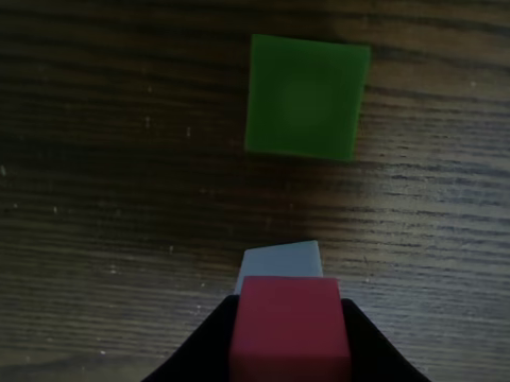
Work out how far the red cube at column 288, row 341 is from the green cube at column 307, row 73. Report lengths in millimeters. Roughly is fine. I'd say 57 mm.
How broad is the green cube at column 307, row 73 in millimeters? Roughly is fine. Approximately 24 mm.
